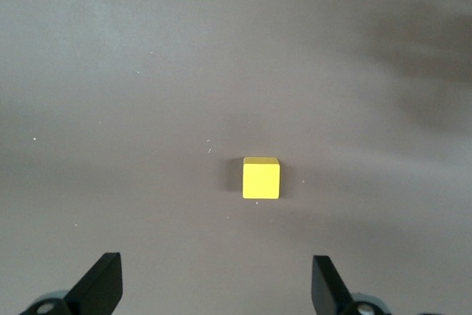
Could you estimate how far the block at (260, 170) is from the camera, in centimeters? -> About 44.3 cm
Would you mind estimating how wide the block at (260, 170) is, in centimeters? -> About 4.9 cm
